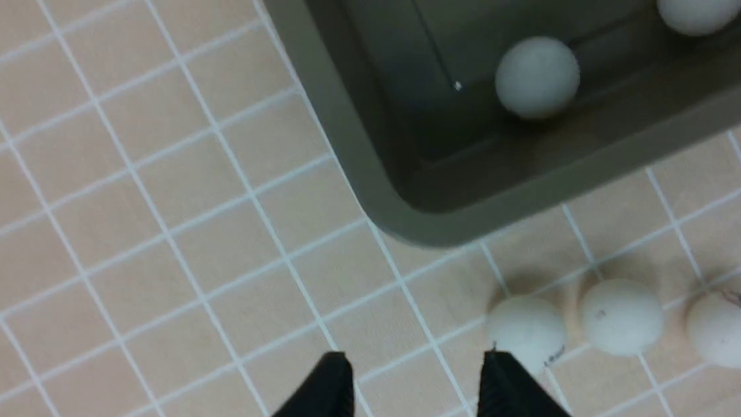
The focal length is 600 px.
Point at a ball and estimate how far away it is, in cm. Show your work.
Location: (537, 76)
Opposite edges: (495, 77), (579, 77)
Size in pixels = 579 − 495 = 84 px
True size ≈ 3.9 cm
Depth = focal length × true size / size in pixels = 600 × 3.9 / 84 = 27.9 cm
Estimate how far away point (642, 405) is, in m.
0.32
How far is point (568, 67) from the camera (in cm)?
28.0
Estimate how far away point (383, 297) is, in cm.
31.6
